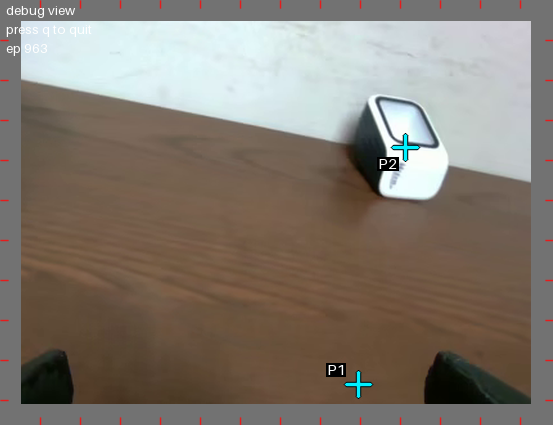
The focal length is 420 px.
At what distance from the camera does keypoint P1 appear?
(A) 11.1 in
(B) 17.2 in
A
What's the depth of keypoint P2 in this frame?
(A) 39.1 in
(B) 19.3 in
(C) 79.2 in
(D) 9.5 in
B
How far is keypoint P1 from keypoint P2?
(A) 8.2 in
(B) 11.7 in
B
